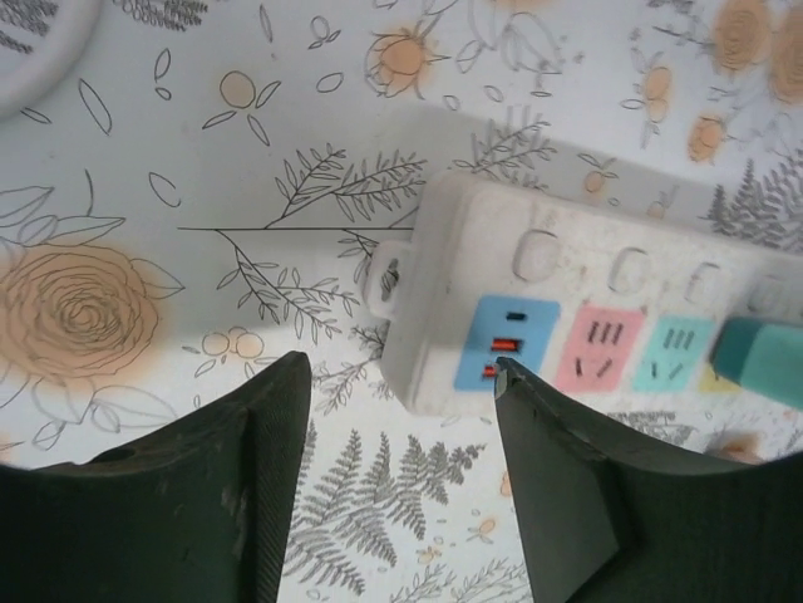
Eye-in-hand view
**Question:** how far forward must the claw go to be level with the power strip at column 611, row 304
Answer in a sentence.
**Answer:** The gripper's remaining advance to be level with the power strip at column 611, row 304 is 3.1 cm.

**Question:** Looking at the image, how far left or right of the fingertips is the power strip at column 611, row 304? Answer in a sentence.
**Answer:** To line the gripper up with the power strip at column 611, row 304, it needs to move 7.5 cm to the right.

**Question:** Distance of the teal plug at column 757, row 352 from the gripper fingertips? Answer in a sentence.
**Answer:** Distance from the claw tips to the teal plug at column 757, row 352 is estimated at 14.6 cm.

